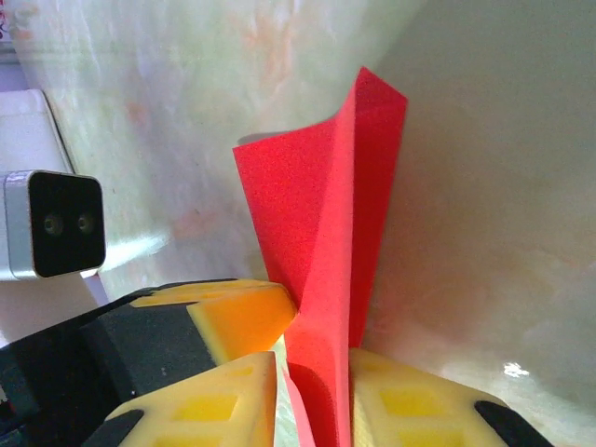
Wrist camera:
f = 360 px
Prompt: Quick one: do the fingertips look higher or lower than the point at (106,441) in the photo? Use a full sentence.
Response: In the photo, the fingertips appear higher than the point at (106,441).

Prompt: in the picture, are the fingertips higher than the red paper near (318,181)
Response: No.

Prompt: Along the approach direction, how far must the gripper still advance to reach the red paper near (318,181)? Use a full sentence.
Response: In the gripper's forward direction, the gap from the tips to the red paper near (318,181) measures 1.8 inches.

